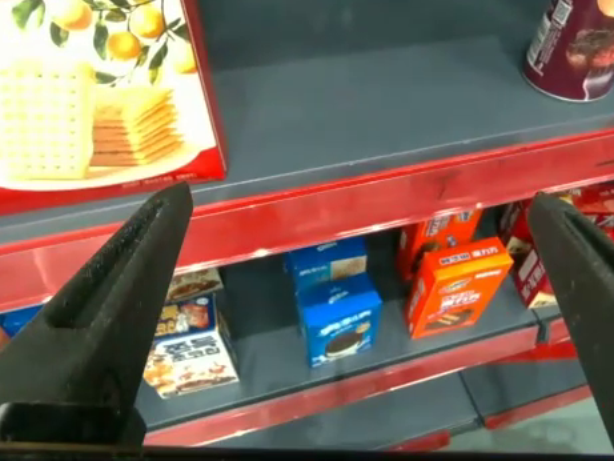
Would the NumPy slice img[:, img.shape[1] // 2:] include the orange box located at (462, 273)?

Yes.

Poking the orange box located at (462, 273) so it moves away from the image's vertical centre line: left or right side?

Left.

